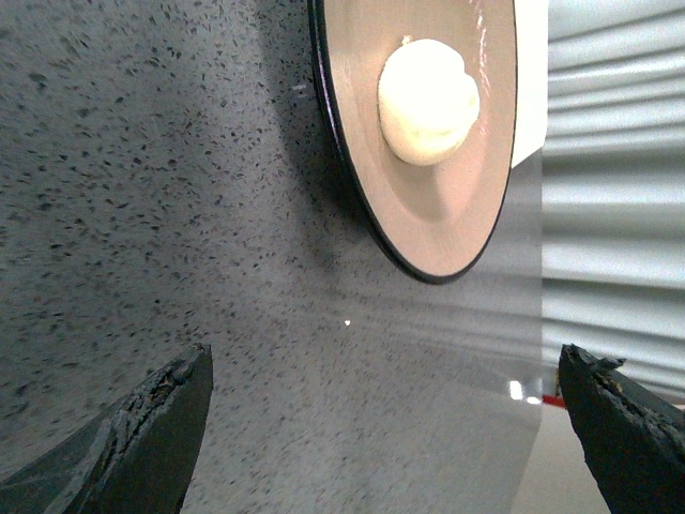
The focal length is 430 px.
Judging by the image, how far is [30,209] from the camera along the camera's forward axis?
0.110m

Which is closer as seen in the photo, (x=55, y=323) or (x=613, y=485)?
(x=613, y=485)

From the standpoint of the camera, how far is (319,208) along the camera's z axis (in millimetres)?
207

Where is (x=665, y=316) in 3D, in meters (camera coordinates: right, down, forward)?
(0.458, 0.077, 0.599)

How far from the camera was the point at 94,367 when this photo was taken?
12.6cm

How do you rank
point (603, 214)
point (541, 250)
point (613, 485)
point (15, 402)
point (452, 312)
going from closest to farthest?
point (613, 485)
point (15, 402)
point (452, 312)
point (603, 214)
point (541, 250)

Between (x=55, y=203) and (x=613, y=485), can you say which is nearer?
(x=613, y=485)

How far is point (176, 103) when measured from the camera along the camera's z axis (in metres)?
0.142

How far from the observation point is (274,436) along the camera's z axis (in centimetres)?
19.2

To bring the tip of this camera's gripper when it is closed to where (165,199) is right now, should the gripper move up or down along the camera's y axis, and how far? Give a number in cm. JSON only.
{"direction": "up", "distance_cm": 4.3}

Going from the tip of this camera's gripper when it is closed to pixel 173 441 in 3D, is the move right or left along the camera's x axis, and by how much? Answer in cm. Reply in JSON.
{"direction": "left", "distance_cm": 4.0}

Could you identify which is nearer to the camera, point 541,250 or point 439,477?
point 439,477

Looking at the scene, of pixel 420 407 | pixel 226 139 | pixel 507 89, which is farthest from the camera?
pixel 420 407

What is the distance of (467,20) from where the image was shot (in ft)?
0.866

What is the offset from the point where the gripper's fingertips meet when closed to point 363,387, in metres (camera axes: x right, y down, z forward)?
(0.004, 0.051, 0.151)

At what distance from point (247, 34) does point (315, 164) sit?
61 millimetres

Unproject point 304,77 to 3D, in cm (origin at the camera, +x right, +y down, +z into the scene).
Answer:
(-1.7, -8.3, 19.2)

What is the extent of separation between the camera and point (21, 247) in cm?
10.9

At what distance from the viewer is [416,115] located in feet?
0.618

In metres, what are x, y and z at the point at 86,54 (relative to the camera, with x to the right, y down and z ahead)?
(-0.072, -0.058, 0.118)

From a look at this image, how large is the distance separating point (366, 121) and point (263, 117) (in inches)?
1.83

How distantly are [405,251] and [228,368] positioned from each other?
3.42 inches

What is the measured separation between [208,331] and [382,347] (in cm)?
13.5

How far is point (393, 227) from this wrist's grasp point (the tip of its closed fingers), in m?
0.087

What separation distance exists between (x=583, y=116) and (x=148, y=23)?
594mm

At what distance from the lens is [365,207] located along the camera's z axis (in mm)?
156

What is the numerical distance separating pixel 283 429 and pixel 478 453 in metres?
0.333
